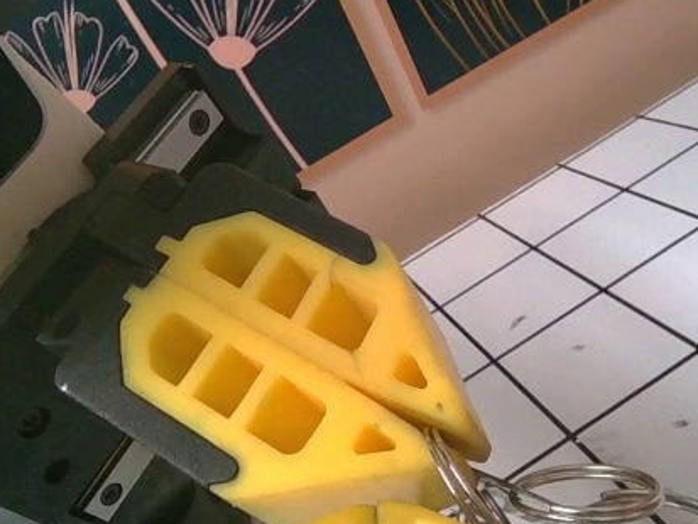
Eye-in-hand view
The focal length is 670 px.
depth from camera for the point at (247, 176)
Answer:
Roughly 5.1 inches
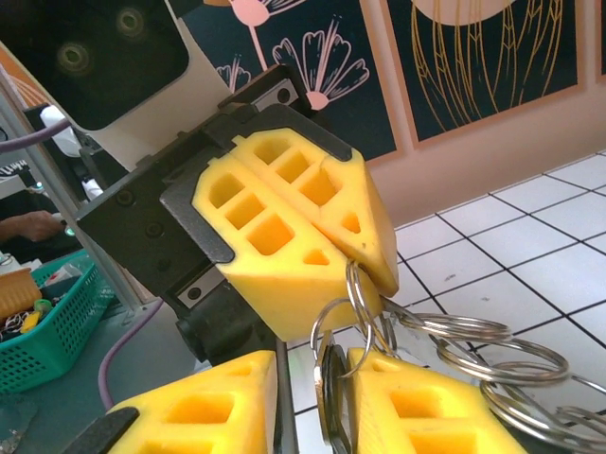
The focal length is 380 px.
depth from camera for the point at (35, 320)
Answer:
Roughly 22.6 inches
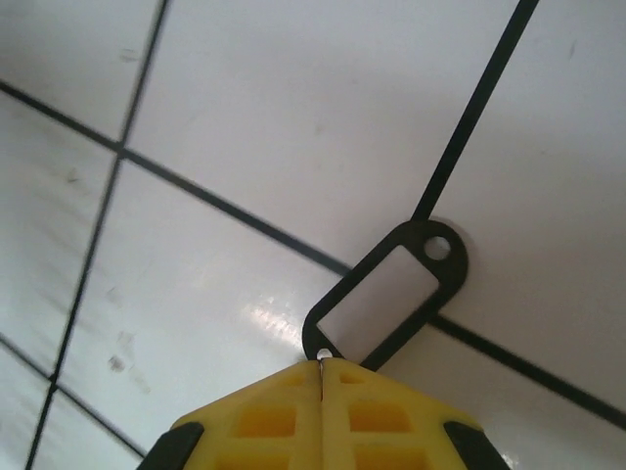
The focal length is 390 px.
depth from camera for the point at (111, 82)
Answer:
Roughly 5.1 inches
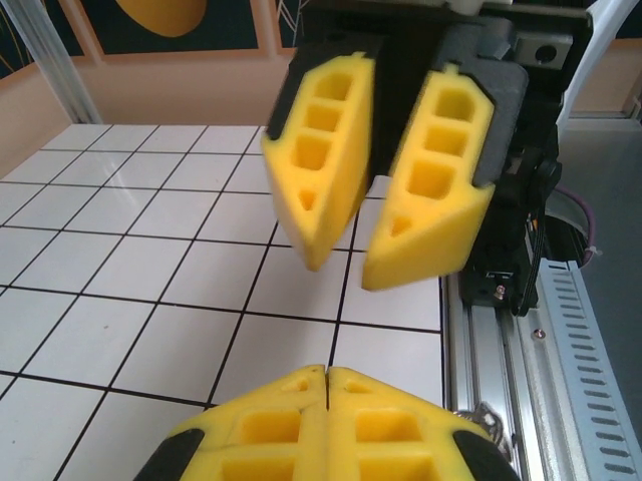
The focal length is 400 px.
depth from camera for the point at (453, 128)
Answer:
Roughly 4.2 inches
